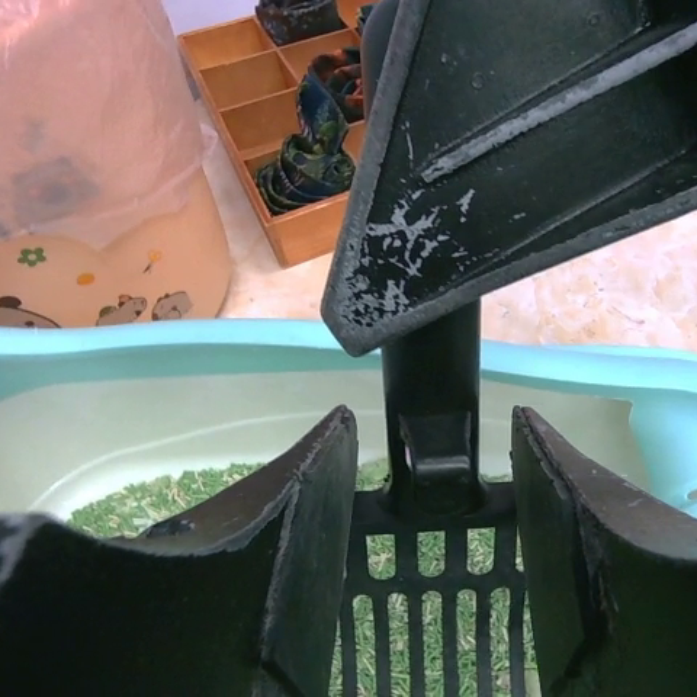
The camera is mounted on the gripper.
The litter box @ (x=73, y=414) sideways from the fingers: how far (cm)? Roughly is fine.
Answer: left 20 cm
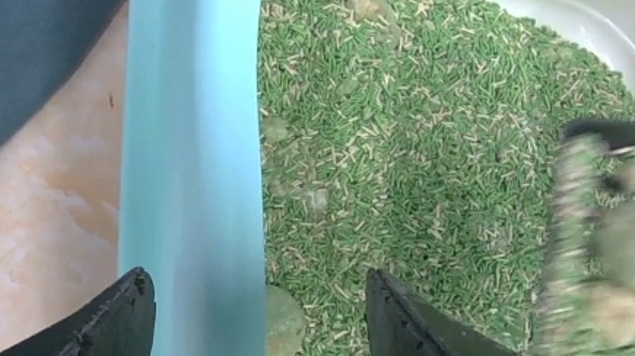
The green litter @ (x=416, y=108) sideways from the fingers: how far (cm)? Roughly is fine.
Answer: right 9 cm
